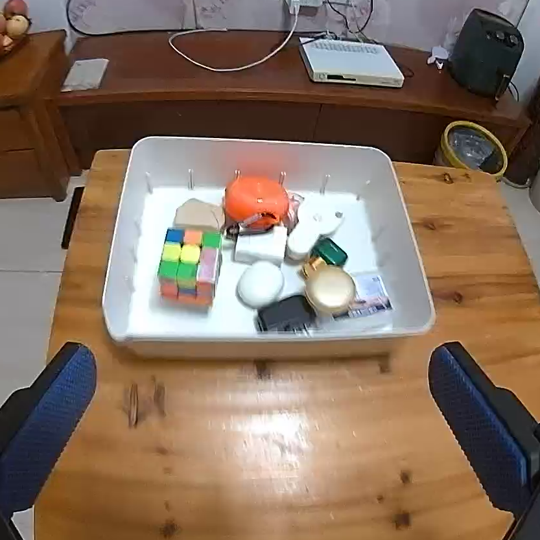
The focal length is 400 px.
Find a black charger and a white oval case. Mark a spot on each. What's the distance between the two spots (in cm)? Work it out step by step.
Black charger: at (285, 316), depth ≈ 40.3 cm
White oval case: at (259, 285), depth ≈ 42.5 cm
Offset across the image ≈ 3.9 cm
Depth offset = 42.5 - 40.3 = 2.2 cm
Total distance = √(offset across the image² + depth offset²) = √(3.9² + 2.2²) = 4.5 cm
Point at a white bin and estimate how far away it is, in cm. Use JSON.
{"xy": [411, 253], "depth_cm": 40.1}
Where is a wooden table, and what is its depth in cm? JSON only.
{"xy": [277, 480], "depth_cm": 33.0}
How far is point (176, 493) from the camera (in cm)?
31.3
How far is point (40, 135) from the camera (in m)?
1.047
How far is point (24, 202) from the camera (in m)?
1.260
